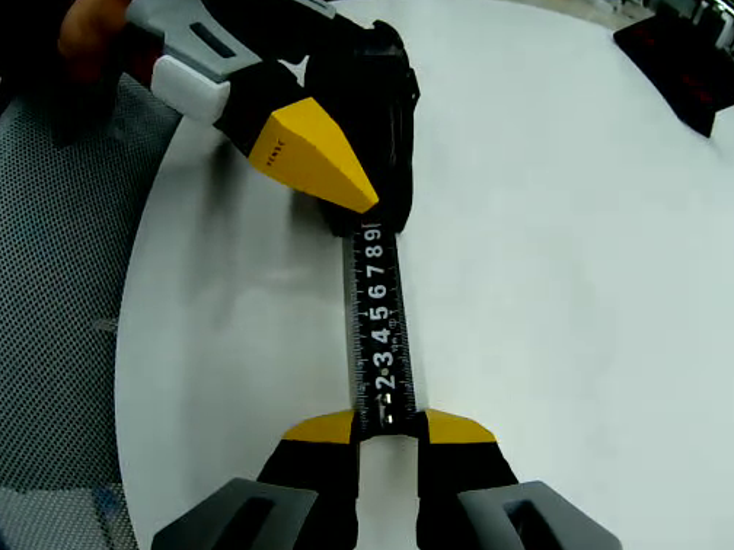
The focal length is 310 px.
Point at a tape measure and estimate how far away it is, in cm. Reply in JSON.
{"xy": [380, 361], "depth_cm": 11.4}
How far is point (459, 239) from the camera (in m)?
0.16
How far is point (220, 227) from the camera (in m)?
0.17
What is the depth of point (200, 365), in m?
0.14
